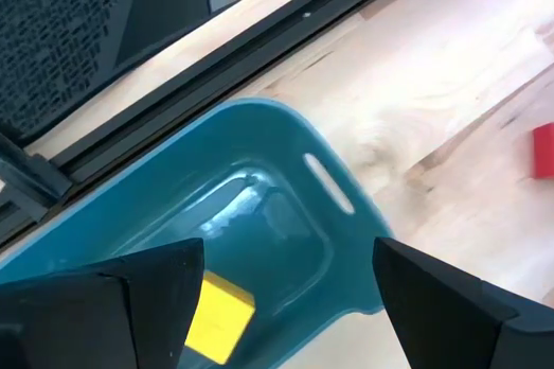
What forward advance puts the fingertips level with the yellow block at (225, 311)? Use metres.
0.031m
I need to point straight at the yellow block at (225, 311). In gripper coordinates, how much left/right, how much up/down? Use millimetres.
25mm to the left / 47mm down
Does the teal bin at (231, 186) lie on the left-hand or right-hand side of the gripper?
left
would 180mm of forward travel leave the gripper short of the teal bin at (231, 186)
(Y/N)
N
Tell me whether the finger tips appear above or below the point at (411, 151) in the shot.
below
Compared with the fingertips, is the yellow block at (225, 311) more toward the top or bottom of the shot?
bottom
